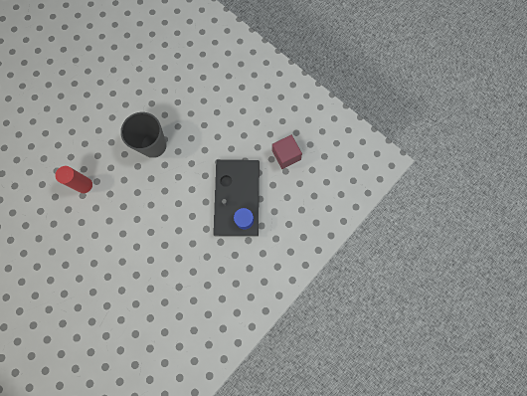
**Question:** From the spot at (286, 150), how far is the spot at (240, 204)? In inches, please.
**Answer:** 5.0 inches

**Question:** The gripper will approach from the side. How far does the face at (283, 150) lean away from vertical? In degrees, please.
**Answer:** 89°

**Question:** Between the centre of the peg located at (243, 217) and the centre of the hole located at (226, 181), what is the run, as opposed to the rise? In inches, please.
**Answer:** 3.1 inches

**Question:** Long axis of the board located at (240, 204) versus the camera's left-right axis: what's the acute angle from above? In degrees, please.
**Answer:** 89°

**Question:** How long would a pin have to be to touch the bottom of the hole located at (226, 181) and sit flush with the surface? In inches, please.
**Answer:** 0.5 inches

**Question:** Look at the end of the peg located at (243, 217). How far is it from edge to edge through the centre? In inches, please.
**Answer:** 1.3 inches

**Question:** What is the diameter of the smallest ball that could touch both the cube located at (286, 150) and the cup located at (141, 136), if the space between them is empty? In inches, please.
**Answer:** 7.5 inches

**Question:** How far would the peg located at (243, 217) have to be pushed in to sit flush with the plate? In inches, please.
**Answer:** 1.1 inches

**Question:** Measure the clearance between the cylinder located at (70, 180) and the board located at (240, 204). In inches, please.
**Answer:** 9.0 inches

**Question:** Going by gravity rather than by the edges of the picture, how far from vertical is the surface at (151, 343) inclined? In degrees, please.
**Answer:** 90°

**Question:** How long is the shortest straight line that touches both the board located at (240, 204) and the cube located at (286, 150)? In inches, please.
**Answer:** 1.2 inches

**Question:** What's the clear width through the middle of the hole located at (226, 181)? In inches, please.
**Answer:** 0.8 inches

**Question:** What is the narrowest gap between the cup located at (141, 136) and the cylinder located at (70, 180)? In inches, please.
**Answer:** 3.7 inches

